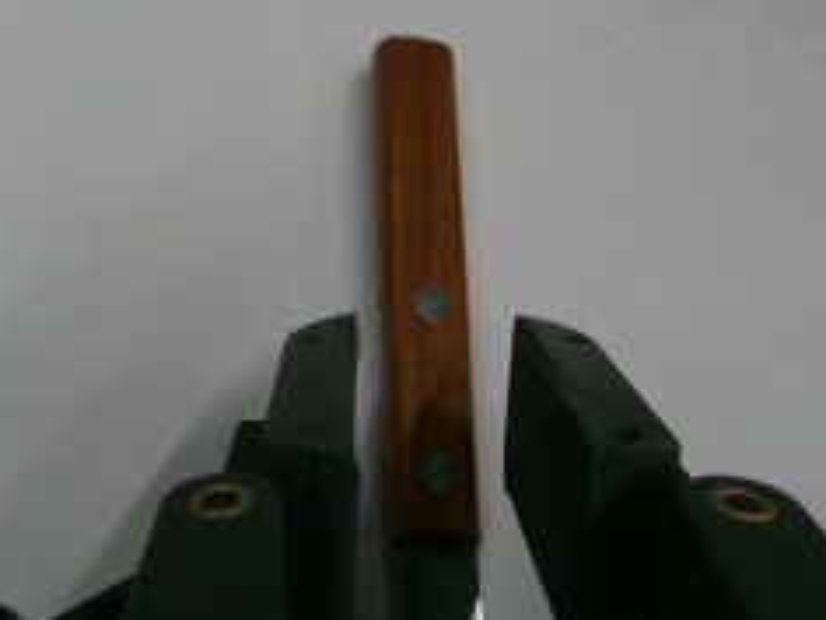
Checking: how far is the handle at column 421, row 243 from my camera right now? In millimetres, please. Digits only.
111

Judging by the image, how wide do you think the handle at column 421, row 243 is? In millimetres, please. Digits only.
12

